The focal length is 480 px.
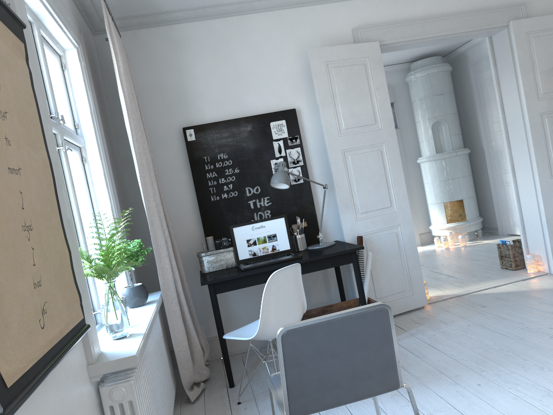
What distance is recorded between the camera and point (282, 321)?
2767 millimetres

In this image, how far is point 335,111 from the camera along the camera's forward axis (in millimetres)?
3964

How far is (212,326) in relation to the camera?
3.98m

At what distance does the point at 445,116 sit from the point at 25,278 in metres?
6.66

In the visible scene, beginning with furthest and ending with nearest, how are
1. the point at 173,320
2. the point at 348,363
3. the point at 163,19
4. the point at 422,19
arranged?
the point at 422,19 → the point at 163,19 → the point at 173,320 → the point at 348,363

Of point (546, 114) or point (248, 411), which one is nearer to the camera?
point (248, 411)

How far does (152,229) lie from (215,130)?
122cm

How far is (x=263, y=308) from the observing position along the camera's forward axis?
2.70m

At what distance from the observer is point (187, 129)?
12.7 feet

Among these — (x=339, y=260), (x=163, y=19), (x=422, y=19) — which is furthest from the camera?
(x=422, y=19)

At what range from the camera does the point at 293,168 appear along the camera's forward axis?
4013 millimetres

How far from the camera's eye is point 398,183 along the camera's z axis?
414 centimetres

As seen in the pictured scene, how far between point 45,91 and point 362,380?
2.02 m

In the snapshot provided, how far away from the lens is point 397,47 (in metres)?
4.32

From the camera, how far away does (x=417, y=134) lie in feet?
24.5

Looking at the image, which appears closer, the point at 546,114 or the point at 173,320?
the point at 173,320

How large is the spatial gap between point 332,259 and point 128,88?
1.78 m

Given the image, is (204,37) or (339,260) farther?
(204,37)

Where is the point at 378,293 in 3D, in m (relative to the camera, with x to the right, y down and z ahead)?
(0.87, 0.66, 4.06)

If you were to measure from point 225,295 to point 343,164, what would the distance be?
1473 mm

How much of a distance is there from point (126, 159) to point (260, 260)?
1.37m

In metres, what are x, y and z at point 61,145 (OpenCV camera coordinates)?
(-1.08, -0.36, 2.41)

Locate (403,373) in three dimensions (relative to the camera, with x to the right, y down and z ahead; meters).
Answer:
(0.78, 0.97, 2.95)
